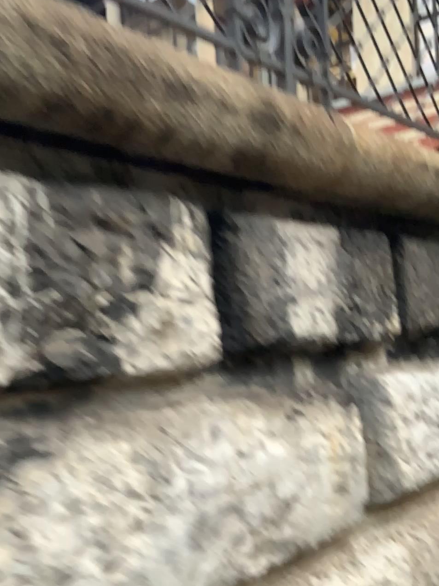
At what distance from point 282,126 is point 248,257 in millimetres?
288

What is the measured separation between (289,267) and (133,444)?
25.6 inches

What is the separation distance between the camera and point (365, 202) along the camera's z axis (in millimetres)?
2133

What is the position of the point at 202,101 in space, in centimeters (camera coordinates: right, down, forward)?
(-3, -35, 137)

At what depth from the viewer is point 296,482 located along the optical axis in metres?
1.67

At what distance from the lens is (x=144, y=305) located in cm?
135

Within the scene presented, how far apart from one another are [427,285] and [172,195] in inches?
47.4

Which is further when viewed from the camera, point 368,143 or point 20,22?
point 368,143

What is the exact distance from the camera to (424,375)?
7.31 ft

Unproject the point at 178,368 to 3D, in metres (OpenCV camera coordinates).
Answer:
(-0.08, 0.15, 1.46)

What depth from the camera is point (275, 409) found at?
1653 mm

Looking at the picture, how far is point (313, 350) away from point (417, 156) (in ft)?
2.09

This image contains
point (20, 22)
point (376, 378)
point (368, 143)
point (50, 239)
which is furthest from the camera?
point (376, 378)

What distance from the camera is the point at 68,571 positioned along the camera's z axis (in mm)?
1125

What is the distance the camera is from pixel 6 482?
1082 mm

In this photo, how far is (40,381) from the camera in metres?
1.19

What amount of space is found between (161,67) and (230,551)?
0.92 metres

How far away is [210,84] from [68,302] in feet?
1.57

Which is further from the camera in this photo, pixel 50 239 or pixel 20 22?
pixel 50 239

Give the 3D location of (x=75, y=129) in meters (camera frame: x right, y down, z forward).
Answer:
(-0.23, -0.27, 1.21)

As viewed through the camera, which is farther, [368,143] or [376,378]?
[376,378]

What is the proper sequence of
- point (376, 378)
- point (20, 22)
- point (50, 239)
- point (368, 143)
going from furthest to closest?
point (376, 378)
point (368, 143)
point (50, 239)
point (20, 22)

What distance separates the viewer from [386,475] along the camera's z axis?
2024 millimetres
